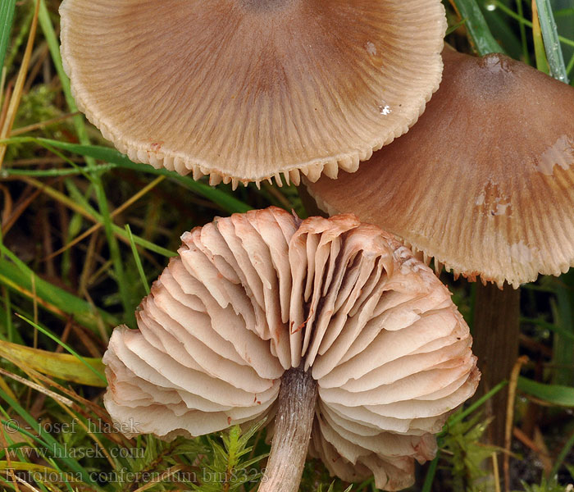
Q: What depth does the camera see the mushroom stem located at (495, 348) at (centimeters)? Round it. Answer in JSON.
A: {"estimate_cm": 11}
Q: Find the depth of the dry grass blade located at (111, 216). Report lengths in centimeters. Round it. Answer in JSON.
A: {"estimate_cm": 12}
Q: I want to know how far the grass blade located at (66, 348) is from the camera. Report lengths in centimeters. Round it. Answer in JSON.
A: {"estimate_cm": 9}
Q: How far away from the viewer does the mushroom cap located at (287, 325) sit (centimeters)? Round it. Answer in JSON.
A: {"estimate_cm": 9}
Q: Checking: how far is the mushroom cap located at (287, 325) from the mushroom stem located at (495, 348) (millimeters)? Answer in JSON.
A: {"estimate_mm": 31}
